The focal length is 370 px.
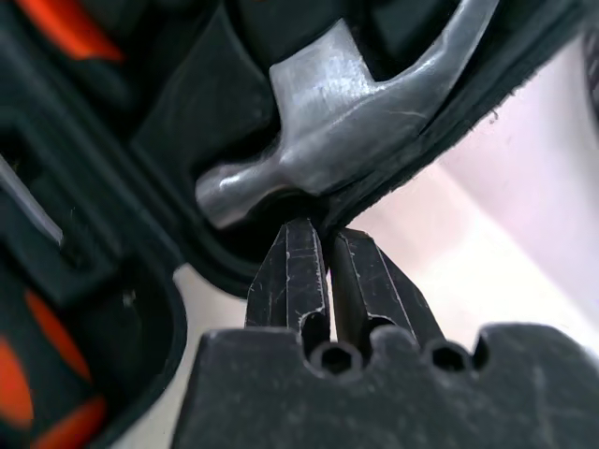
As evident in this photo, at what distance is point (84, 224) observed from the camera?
4.74 inches

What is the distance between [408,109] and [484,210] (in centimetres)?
14.7

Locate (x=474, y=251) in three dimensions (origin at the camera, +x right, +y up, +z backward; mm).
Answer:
(96, -15, -195)

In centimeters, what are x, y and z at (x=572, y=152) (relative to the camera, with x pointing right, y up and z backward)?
(19.8, 5.0, -26.0)

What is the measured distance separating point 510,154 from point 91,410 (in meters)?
0.260

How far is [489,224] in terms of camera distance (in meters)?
0.207

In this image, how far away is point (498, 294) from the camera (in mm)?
188

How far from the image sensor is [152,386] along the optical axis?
10.9cm

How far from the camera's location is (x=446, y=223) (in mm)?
197

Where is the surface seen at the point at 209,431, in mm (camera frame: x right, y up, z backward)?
(-10, -24, -42)

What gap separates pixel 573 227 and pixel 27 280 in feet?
0.922

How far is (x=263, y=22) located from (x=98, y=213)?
79 mm

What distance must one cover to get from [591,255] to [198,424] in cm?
26.3

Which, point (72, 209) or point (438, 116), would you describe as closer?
point (438, 116)

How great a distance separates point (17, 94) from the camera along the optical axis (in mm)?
128

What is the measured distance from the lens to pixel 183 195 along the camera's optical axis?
12.5 cm

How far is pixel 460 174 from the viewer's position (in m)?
0.217

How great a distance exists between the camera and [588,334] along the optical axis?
19.5 centimetres

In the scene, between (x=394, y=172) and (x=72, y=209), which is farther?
(x=72, y=209)

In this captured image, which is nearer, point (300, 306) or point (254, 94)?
point (300, 306)

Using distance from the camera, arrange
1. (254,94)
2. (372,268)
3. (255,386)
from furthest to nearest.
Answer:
(254,94) → (372,268) → (255,386)

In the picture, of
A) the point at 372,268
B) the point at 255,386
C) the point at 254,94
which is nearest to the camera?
the point at 255,386

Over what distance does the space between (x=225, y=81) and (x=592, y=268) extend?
0.236 metres
